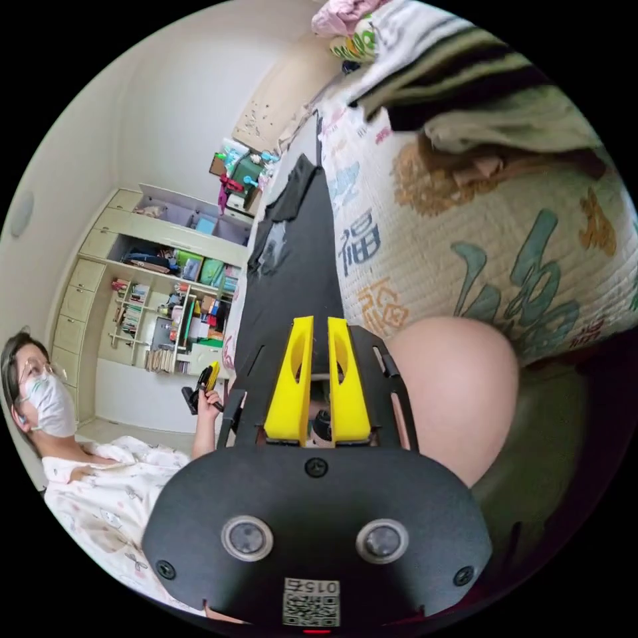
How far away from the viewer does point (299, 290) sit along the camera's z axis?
0.384 meters

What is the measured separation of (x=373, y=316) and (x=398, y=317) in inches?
1.47

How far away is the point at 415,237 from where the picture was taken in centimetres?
20.3

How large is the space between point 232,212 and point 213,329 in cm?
196.5

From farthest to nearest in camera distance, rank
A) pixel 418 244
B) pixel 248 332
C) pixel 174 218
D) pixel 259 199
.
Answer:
pixel 174 218, pixel 259 199, pixel 248 332, pixel 418 244

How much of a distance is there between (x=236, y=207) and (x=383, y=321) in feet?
9.858

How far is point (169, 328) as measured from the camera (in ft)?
7.890

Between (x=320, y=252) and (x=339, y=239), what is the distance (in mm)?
47

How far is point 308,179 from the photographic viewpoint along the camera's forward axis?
1.497 feet

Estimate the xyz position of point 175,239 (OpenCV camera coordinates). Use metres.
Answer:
(-2.383, -1.432, 2.465)

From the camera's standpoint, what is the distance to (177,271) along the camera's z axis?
2.614 m

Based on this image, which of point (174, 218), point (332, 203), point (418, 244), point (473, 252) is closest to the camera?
point (473, 252)

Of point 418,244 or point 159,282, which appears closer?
point 418,244

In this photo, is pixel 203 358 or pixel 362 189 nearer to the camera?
pixel 362 189

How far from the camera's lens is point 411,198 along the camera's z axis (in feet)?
0.690

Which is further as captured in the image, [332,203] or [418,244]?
[332,203]

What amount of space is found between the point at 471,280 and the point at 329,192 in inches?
15.87

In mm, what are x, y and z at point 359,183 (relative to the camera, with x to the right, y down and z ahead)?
(89, -288, 319)

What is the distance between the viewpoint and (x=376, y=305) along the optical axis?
252 mm

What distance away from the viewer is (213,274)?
114.58 inches

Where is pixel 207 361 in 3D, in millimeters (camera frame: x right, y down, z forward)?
(-1643, 564, 2534)

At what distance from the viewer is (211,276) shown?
2.886 meters

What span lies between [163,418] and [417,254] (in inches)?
155.16
